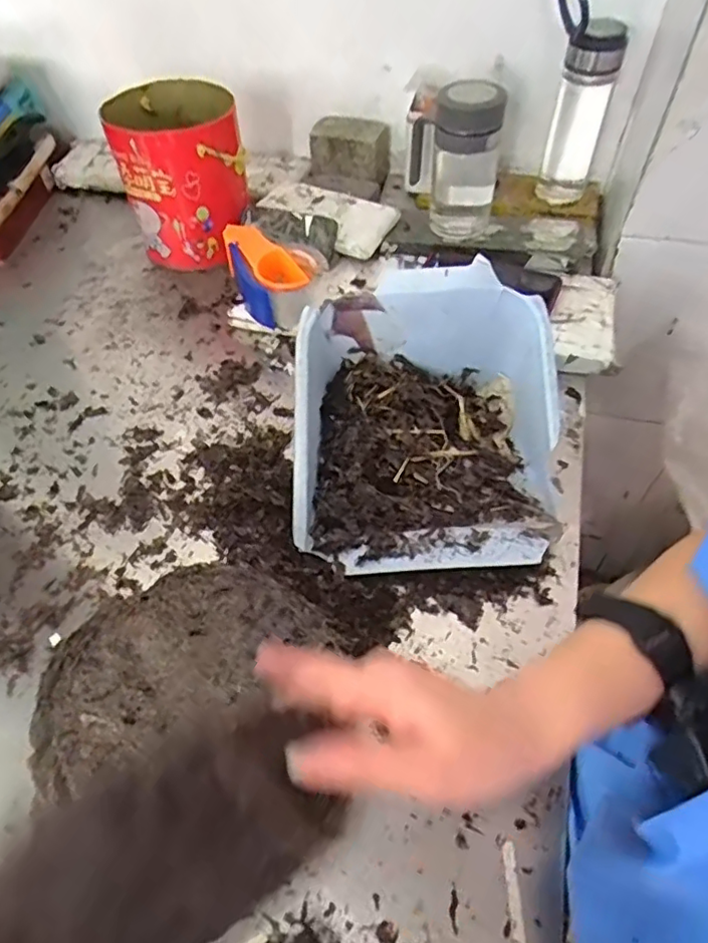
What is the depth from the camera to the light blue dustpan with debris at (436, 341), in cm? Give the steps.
Edges: (426, 268), (426, 571)
Actual size parallel to the image plane ≈ 28.4 cm
Size in the image = 571 - 268 = 303 px
Focal length ≈ 600 px
Depth = focal length * actual size / size in the image = 600 * 28.4 / 303 = 56.2 cm
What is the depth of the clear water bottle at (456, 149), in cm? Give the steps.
Edges: (464, 79), (442, 239)
Actual size parallel to the image plane ≈ 20.4 cm
Size in the image = sqrt((464 - 442)^2 + (239 - 79)^2) = 162 px
Depth = focal length * actual size / size in the image = 600 * 20.4 / 162 = 75.6 cm
